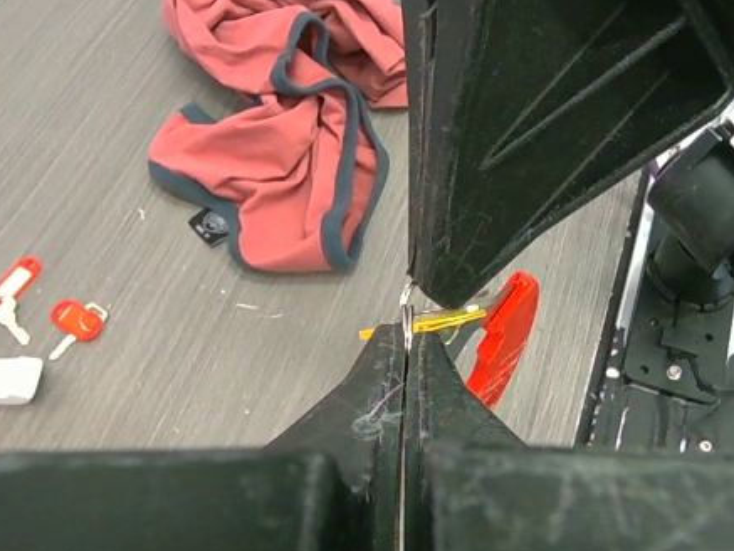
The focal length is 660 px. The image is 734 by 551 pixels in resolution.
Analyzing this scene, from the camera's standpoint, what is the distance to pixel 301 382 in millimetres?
490

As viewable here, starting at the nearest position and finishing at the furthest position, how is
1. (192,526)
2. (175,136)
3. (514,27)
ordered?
(192,526) → (514,27) → (175,136)

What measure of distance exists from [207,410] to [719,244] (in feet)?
1.19

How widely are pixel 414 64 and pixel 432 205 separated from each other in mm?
30

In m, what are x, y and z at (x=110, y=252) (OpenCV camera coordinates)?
(-0.213, -0.019, 0.561)

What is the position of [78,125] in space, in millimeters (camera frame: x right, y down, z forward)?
(-271, -142, 634)

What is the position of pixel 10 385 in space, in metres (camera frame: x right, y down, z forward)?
(-0.255, 0.079, 0.489)

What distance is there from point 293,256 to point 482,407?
41.9 cm

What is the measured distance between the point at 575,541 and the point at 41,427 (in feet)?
1.74

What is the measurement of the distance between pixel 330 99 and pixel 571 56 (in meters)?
0.45

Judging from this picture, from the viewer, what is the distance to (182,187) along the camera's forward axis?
0.57 meters

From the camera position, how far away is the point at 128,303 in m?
0.54

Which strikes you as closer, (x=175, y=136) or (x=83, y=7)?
(x=175, y=136)

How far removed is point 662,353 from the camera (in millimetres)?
464

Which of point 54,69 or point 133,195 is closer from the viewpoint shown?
point 133,195

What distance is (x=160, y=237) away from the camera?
1.850 feet

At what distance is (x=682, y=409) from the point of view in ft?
1.47

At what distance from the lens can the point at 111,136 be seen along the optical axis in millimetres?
623

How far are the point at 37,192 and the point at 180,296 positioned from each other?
18.2 centimetres

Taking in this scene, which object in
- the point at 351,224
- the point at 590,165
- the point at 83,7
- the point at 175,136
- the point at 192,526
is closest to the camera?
the point at 192,526

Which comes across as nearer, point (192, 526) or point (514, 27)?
point (192, 526)

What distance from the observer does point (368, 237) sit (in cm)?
54.4

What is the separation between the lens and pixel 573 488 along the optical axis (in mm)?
34
